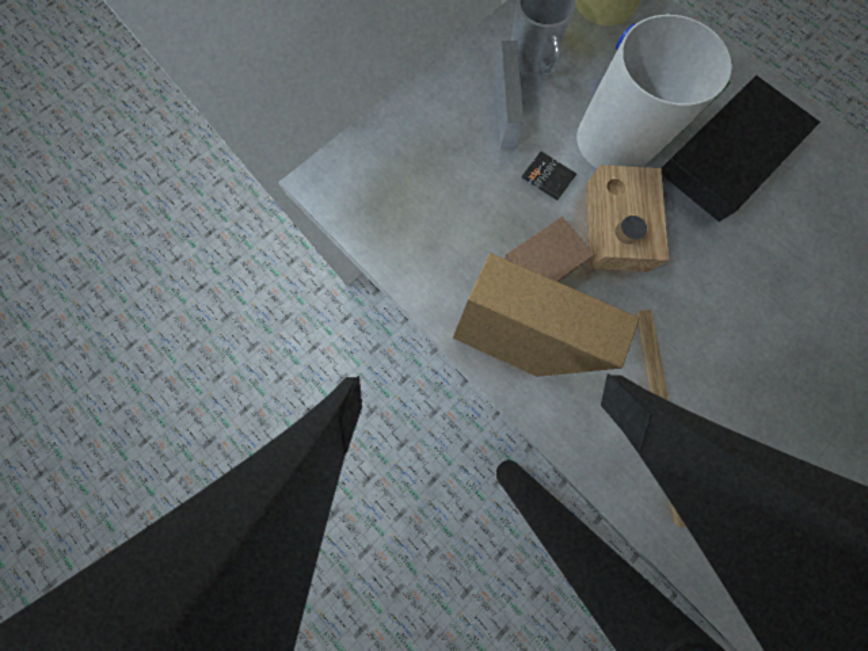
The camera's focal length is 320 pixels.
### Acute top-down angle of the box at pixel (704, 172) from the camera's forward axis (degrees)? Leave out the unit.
45

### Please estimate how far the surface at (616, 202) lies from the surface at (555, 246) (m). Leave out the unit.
0.09

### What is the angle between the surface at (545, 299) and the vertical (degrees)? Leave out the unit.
90

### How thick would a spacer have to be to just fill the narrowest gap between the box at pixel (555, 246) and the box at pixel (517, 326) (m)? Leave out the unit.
0.05

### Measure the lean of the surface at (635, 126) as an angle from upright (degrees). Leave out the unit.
2

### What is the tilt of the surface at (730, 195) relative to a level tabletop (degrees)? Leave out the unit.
1

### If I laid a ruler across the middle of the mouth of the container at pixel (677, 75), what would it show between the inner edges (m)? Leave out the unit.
0.11

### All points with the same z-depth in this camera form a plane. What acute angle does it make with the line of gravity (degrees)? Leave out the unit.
79

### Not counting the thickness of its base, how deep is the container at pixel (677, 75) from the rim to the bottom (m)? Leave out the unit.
0.11

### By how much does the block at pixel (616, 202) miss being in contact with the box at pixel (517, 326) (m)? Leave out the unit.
0.12

